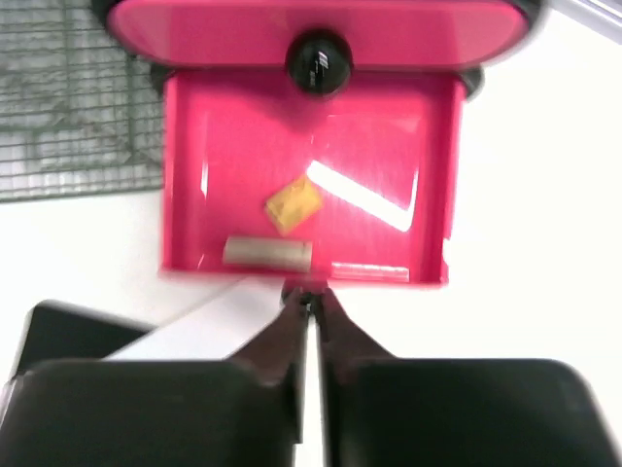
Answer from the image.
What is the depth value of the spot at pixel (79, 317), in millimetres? 306
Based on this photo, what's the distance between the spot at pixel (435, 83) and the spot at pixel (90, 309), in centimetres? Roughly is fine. 31
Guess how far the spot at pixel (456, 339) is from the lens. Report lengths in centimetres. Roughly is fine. 31
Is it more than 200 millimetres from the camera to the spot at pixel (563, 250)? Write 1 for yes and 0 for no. 1
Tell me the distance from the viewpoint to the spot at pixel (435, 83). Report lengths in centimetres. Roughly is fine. 23
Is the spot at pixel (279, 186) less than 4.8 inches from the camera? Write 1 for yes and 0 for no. 0
